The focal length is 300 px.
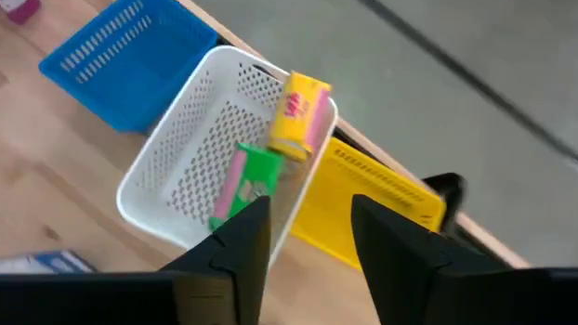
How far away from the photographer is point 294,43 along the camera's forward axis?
132.0cm

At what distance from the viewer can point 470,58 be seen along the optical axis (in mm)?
1444

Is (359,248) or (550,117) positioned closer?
(359,248)

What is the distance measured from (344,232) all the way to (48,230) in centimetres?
32.6

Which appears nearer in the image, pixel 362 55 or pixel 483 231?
pixel 483 231

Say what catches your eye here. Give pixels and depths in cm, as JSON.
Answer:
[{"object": "white bin", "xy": [175, 213], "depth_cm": 33.6}]

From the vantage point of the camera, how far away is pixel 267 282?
340 mm

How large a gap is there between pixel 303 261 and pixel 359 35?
4.201ft

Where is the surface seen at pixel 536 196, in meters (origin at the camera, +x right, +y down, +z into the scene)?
(1.086, 0.149, 1.314)

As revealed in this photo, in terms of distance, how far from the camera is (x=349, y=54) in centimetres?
134.8

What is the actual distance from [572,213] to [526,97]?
0.556m

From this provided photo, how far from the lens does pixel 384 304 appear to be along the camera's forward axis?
0.081 metres

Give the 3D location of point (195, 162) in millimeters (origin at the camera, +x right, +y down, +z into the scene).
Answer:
(-110, -1, 356)

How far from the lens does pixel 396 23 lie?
1428 mm

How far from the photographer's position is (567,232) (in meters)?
1.292

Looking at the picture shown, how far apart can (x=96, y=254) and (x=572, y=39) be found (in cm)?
223.9

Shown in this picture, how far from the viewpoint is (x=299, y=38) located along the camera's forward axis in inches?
52.38

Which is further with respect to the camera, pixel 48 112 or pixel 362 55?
pixel 362 55
